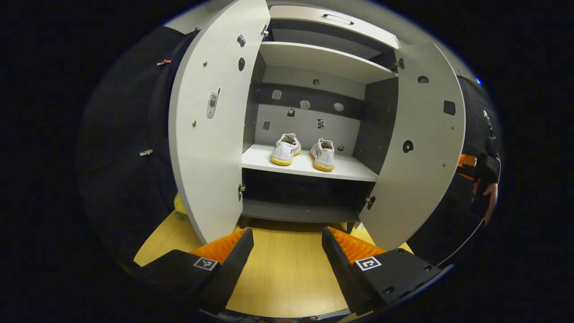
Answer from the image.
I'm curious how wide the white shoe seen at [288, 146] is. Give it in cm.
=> About 7.0 centimeters
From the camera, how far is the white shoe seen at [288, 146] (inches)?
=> About 16.3 inches
